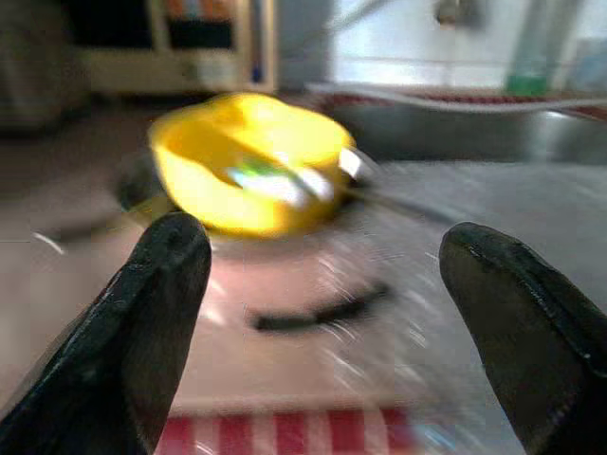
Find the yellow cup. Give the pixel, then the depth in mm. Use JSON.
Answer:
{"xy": [247, 160], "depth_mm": 263}

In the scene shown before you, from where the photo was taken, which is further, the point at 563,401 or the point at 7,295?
the point at 7,295

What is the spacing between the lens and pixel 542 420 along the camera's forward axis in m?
0.067

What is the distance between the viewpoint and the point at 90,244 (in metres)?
0.208

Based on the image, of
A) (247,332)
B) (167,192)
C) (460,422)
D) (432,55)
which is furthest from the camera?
(432,55)

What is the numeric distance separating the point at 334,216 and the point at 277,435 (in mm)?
112

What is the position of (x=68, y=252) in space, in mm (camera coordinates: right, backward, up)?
(-125, -201, -15)

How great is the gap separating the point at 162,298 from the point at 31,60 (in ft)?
1.179

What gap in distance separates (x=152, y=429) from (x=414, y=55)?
0.627 metres

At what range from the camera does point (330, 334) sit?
0.158 m

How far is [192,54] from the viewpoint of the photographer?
0.409 metres

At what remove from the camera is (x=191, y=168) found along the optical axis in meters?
0.178

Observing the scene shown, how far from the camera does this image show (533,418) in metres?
0.069

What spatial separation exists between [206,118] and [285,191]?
0.111m

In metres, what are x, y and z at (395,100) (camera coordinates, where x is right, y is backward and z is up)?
(0.125, -0.534, 0.173)

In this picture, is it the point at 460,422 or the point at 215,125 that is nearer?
the point at 460,422

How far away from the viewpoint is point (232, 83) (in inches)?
16.99

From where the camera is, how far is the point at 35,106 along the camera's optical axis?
331mm
